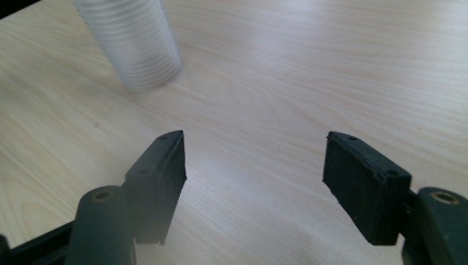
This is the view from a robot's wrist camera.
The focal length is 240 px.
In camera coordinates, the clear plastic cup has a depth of 20.5 cm.
